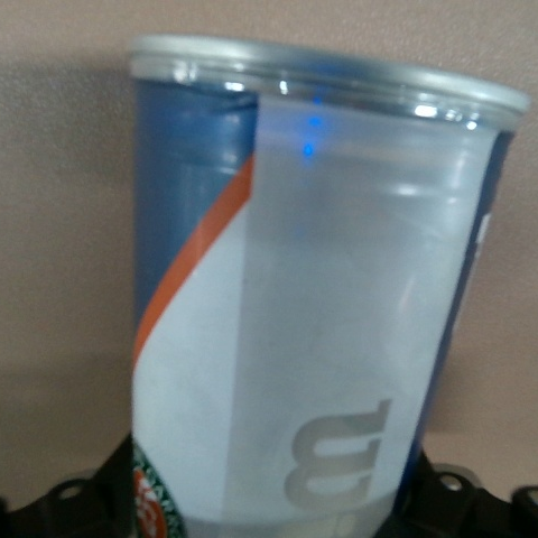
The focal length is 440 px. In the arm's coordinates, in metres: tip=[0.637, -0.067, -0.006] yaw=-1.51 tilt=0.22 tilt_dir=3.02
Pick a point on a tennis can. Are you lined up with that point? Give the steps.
Tennis can: pixel (311, 303)
Spot straight below the gripper: (273, 428)
Gap right in the picture: about 0.014 m
Gap up in the picture: about 0.072 m
Picture right, in the arm's axes = (cos(yaw), sin(yaw)) = (cos(-1.51), sin(-1.51)) = (0.061, -0.998)
Picture up, in the arm's axes = (-sin(yaw), cos(yaw)) = (0.998, 0.061)
Move = gap right * picture right + gap up * picture up = 0.014 * (0.061, -0.998) + 0.072 * (0.998, 0.061) = (0.073, -0.010) m
Target = tip + move = (0.637, -0.067) + (0.073, -0.010) = (0.710, -0.077) m
Distance to move = sqrt(0.073^2 + (-0.010)^2) = 0.074 m
Lined up (within 0.02 m)? 0.074 >= 0.02, so no
